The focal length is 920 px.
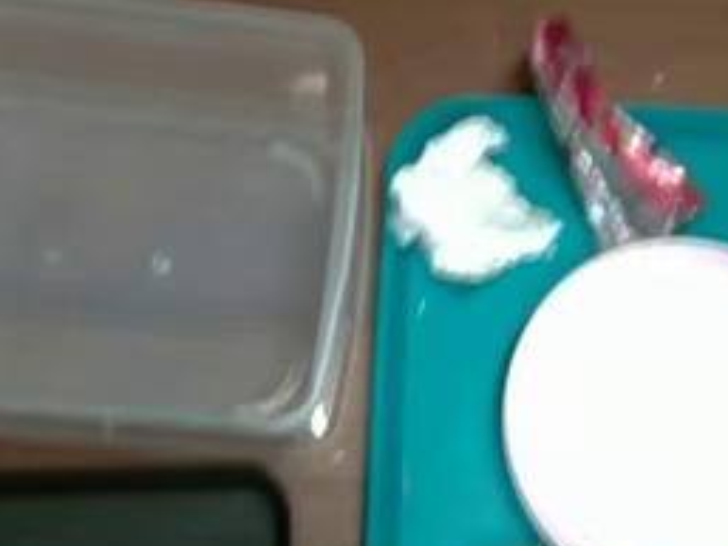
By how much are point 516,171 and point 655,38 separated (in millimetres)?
122

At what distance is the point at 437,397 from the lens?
18.40 inches

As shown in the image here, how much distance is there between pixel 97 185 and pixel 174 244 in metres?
0.053

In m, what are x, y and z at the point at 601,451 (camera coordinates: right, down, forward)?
(0.120, 0.090, 0.455)

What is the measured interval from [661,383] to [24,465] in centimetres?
32.2

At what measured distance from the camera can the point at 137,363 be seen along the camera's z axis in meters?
0.472

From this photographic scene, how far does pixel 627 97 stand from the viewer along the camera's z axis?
20.55 inches

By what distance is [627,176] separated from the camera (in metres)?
0.474

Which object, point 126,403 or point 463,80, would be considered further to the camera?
point 463,80

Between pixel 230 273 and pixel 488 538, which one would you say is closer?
pixel 488 538

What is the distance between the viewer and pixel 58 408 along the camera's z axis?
1.214ft

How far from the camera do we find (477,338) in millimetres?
477

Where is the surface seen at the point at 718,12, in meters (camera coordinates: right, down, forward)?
(0.208, -0.153, 0.539)

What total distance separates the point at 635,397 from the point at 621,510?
58mm

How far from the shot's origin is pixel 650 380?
0.466 meters

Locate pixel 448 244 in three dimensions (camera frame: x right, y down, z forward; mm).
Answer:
(44, -14, 471)

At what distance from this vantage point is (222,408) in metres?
0.465

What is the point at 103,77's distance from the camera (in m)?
0.485

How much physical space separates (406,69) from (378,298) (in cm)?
13.6

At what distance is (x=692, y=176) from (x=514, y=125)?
0.336 feet
